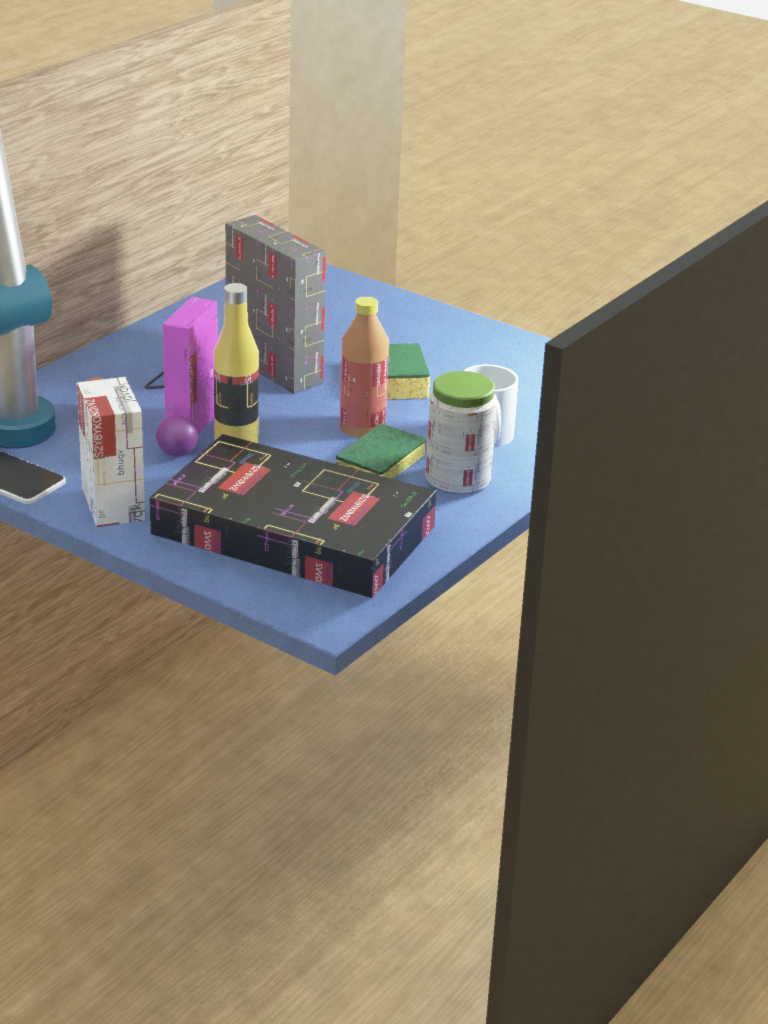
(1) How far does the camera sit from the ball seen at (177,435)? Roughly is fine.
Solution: Estimated at 2.6 m.
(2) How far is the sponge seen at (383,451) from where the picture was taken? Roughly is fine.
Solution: The camera is 2.6 m from the sponge seen at (383,451).
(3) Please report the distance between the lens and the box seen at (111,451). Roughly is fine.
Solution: I'd say 2.4 m.
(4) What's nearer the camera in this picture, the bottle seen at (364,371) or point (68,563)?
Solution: The nearer one is the bottle seen at (364,371).
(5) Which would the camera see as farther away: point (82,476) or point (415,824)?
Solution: Point (415,824) is more distant.
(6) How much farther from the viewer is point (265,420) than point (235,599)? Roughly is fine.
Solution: My estimate is 0.4 m.
